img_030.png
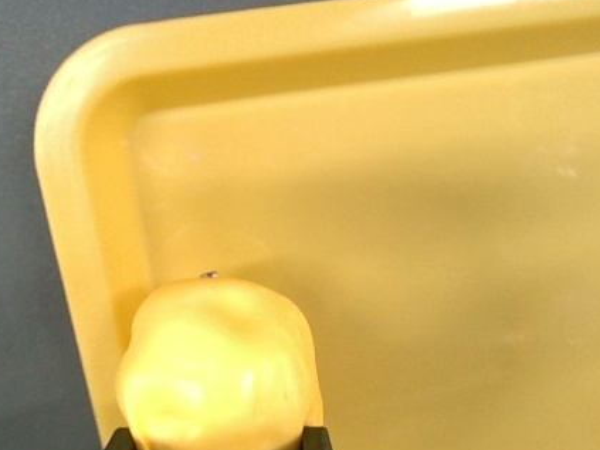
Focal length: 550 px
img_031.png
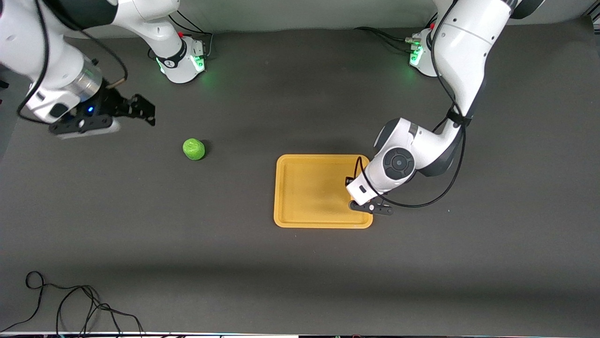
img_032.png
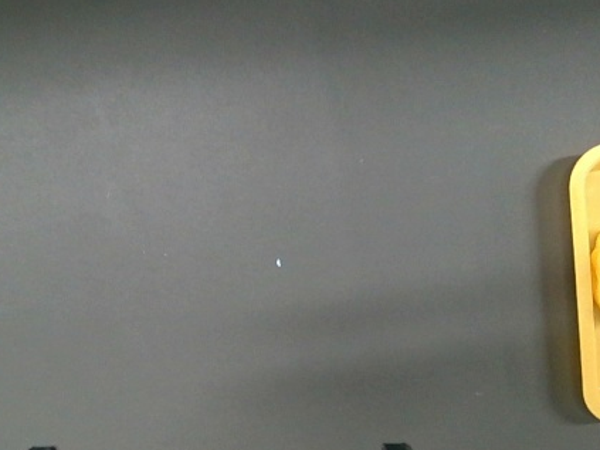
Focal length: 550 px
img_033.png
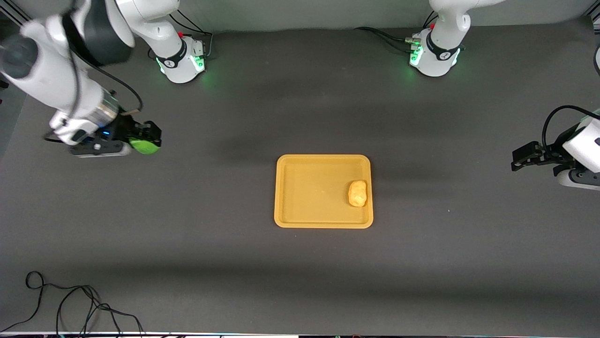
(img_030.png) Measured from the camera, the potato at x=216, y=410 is 14.0 centimeters away.
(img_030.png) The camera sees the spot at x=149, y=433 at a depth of 14.0 centimeters.
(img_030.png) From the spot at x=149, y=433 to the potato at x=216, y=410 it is 1.9 centimeters.
